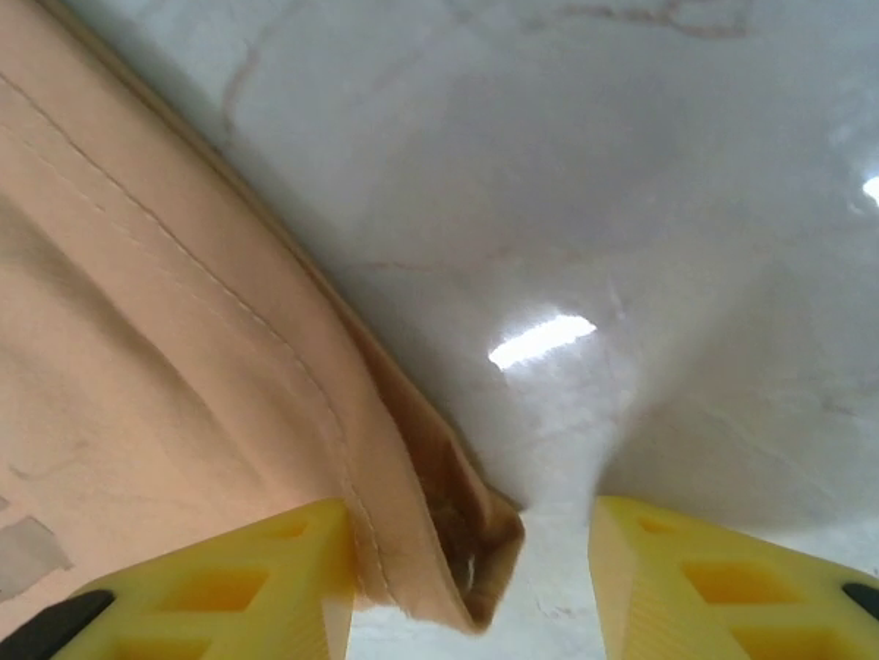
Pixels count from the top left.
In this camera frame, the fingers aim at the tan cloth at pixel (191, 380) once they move up.
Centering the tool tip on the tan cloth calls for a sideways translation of 4.6 centimeters left.
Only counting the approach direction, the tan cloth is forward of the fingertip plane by 1.0 centimeters.
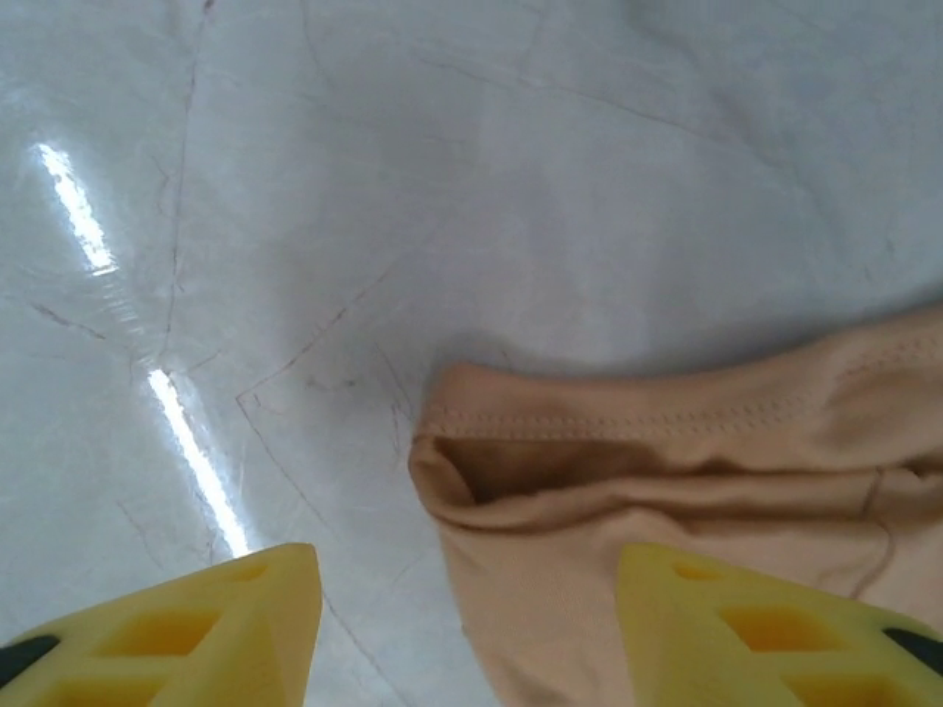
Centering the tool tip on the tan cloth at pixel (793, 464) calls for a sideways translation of 6.9 centimeters right.
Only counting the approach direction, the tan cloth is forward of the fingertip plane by 3.1 centimeters.
